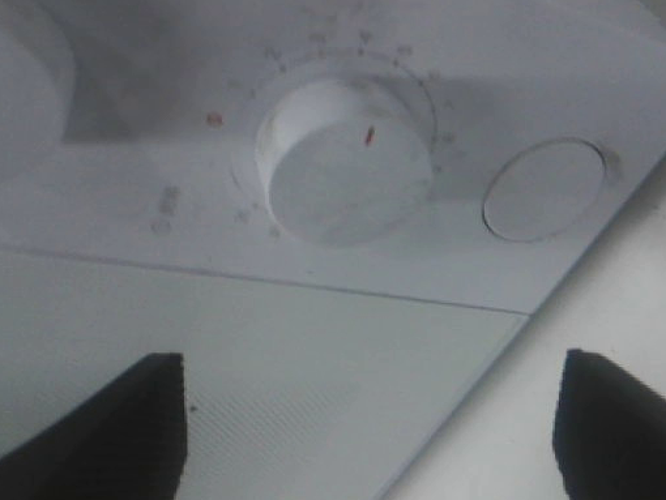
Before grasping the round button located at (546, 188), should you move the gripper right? Yes
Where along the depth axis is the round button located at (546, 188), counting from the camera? Approximately 177 mm.
